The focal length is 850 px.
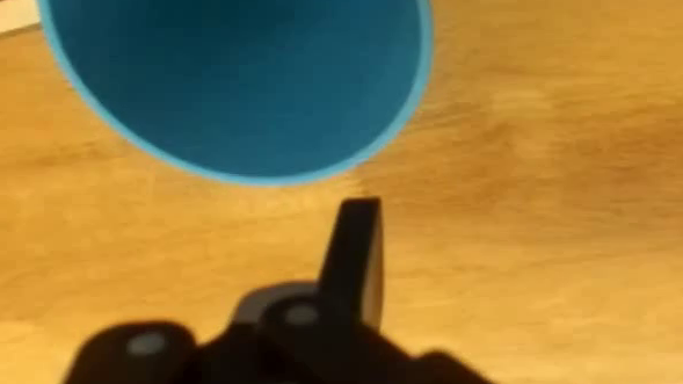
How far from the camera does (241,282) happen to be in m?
0.324

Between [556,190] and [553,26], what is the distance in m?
0.061

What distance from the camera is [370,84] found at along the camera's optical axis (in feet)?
0.634

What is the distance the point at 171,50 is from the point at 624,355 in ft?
0.692

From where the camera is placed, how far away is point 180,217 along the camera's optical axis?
310mm

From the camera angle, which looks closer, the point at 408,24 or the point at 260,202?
the point at 408,24

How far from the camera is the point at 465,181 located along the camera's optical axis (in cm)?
28.1

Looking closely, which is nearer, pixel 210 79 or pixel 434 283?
pixel 210 79

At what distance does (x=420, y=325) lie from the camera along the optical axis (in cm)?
32.4

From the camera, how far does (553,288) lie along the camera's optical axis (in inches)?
11.95

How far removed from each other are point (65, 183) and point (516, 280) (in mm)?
160

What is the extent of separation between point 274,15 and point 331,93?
4.3 centimetres

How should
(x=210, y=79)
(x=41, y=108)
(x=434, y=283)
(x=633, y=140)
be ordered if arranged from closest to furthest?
(x=210, y=79) < (x=633, y=140) < (x=41, y=108) < (x=434, y=283)

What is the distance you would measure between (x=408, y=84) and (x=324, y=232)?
141 millimetres

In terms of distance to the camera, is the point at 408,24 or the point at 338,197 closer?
the point at 408,24

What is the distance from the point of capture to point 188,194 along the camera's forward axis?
11.92 inches

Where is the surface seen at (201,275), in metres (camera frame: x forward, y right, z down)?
(0.325, -0.050, 0.030)

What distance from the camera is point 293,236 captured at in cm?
30.7

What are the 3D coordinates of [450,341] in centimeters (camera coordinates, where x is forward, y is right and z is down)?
(32.8, 4.2, 5.7)

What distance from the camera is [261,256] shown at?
31.5 centimetres

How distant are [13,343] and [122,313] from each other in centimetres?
5.1

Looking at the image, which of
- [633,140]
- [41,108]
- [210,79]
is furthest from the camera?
[41,108]

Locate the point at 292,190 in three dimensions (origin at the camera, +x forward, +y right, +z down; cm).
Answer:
(29.5, -1.6, -0.1)
